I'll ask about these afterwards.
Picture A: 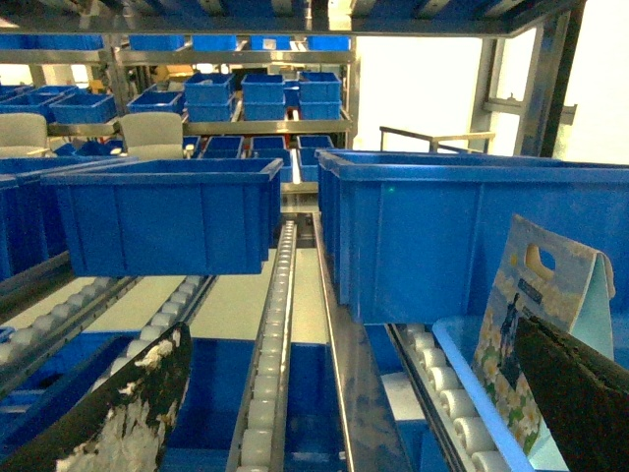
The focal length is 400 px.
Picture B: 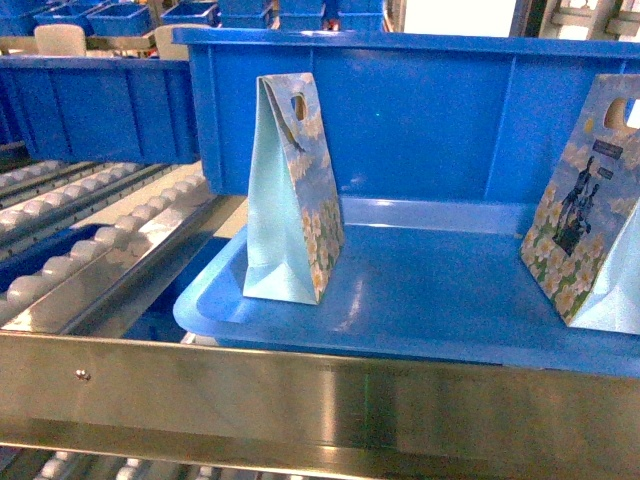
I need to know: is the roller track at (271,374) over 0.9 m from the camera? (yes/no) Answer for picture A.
no
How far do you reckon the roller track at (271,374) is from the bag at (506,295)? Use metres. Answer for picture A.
0.231
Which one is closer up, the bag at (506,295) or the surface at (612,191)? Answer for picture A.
bag at (506,295)
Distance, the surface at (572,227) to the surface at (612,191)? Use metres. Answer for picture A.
0.053
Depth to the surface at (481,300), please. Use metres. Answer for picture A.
0.425
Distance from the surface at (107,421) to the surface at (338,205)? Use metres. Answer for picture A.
0.411
